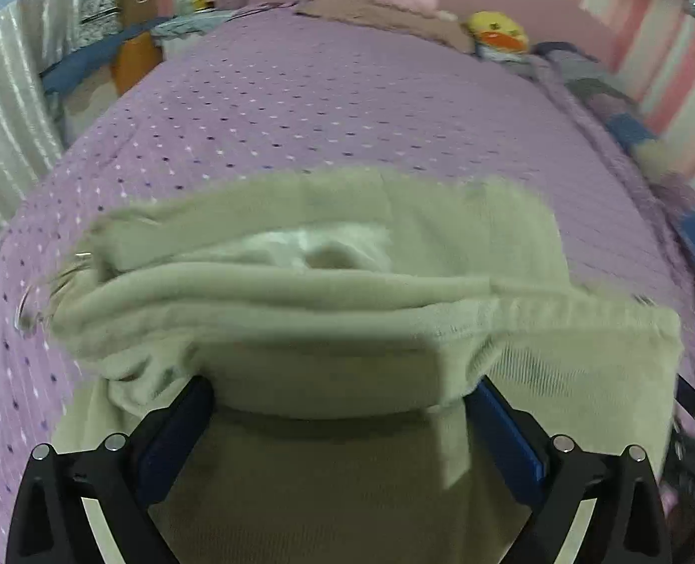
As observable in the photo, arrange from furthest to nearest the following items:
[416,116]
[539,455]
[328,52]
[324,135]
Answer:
1. [328,52]
2. [416,116]
3. [324,135]
4. [539,455]

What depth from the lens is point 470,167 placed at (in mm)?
441

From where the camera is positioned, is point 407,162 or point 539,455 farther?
point 407,162

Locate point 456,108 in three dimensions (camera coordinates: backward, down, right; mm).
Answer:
(-549, -368, 232)

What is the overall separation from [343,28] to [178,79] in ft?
1.968

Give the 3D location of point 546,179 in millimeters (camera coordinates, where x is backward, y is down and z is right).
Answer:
(-486, -203, 389)

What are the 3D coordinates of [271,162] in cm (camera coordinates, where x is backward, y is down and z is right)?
(-37.7, -15.9, -9.9)

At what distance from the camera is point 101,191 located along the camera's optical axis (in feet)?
1.021

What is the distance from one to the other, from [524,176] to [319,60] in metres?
0.510

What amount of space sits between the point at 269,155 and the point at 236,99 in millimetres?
188

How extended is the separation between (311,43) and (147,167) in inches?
23.32

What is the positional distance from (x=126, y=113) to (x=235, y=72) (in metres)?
0.245

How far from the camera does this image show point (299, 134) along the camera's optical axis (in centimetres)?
41.5

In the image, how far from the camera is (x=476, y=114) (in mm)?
553

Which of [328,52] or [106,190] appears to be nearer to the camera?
[106,190]

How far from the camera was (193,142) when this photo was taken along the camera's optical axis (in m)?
0.380

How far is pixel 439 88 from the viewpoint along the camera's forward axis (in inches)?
23.35

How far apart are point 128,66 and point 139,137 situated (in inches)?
47.73

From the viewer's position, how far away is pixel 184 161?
0.358 meters

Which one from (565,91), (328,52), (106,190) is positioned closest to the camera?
(106,190)

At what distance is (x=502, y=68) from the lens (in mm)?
879

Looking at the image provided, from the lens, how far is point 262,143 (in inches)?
15.56

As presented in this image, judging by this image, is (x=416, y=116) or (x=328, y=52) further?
(x=328, y=52)
